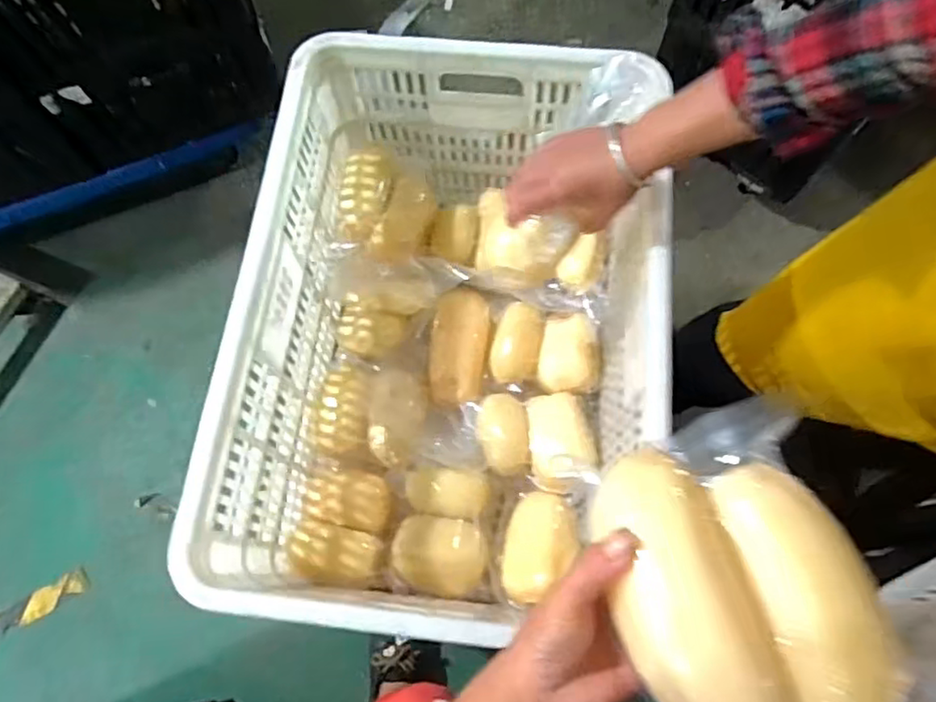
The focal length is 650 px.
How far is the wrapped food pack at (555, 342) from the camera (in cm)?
84.9
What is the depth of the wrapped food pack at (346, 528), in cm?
78.1
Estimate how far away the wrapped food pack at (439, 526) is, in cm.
77.9
